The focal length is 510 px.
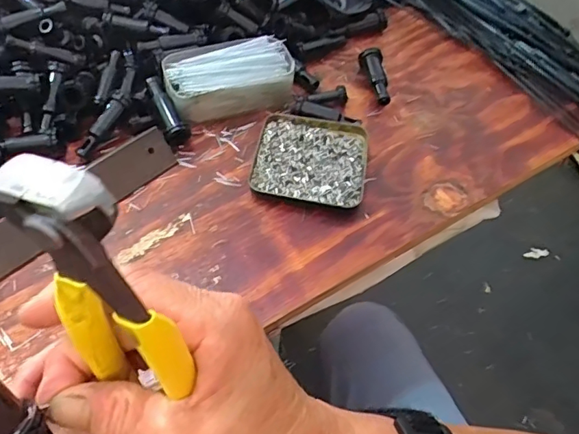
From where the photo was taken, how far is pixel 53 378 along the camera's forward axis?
0.20 metres

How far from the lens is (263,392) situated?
192 millimetres

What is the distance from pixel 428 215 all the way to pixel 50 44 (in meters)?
0.37

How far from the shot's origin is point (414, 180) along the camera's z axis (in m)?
0.45

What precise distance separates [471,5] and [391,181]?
0.24 metres

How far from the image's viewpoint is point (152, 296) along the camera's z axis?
191 millimetres

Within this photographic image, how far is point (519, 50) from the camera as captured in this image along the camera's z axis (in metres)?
0.52

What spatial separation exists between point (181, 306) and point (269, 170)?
0.847 ft

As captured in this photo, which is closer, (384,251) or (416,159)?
(384,251)

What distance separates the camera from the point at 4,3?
18.49 inches

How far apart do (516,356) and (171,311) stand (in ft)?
4.63

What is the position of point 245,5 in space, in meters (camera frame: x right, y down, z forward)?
(-0.043, -0.210, 0.507)

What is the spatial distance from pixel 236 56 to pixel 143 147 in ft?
0.42

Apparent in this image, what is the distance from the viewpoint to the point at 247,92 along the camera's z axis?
46.4 centimetres

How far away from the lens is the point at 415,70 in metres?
0.53

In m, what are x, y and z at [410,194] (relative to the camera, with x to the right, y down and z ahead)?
(0.102, -0.020, 0.439)

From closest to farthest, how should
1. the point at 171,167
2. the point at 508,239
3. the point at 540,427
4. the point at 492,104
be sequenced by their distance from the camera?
the point at 171,167 → the point at 492,104 → the point at 540,427 → the point at 508,239

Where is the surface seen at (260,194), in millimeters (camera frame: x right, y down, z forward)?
(-25, -19, 425)

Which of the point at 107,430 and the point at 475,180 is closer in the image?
the point at 107,430

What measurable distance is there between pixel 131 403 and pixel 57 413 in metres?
0.03

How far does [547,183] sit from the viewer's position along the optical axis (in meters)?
1.19

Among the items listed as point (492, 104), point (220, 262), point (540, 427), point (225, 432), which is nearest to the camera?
point (225, 432)
